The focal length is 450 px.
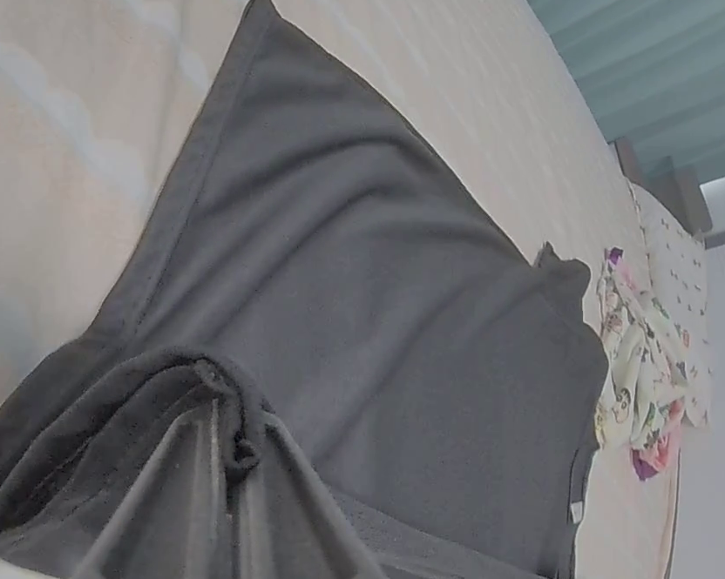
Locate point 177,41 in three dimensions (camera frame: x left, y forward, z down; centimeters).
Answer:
(8.9, 19.1, -12.4)

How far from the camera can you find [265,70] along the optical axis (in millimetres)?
233

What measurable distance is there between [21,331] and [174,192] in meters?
0.09

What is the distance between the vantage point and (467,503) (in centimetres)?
32.6

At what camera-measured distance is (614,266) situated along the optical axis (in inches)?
33.08

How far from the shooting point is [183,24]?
0.642 feet

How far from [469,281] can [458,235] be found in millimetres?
37

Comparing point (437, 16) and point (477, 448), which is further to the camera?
point (437, 16)

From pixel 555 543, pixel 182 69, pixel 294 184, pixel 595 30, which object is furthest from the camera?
pixel 595 30

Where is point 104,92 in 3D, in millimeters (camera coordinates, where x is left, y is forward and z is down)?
(107, 156, -81)

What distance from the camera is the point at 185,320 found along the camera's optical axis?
173 millimetres

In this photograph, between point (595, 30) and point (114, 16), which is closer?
point (114, 16)

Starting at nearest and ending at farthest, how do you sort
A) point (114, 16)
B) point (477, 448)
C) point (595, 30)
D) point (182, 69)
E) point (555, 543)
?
point (114, 16)
point (182, 69)
point (477, 448)
point (555, 543)
point (595, 30)

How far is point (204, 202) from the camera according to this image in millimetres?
189

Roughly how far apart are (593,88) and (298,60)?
1.79 meters

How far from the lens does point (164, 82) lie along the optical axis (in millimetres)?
182

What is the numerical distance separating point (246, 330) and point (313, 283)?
50 millimetres

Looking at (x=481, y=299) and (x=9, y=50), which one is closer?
(x=9, y=50)

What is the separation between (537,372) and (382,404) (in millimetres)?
256

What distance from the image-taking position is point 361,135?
28.3 centimetres

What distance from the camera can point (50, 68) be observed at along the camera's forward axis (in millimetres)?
137

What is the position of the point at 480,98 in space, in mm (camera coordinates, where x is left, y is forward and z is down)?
(-151, 521, -220)

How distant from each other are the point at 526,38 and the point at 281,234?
36.74 inches
